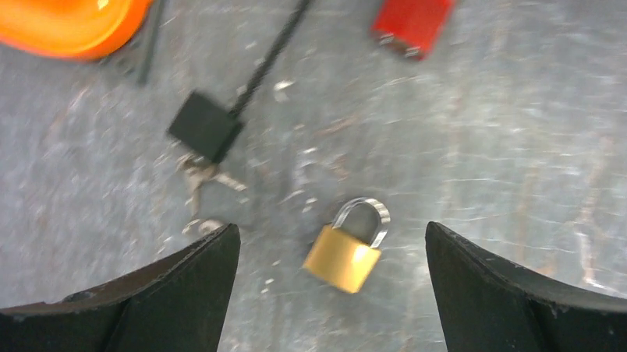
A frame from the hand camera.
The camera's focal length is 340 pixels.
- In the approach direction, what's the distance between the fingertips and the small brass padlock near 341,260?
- 0.014 metres.
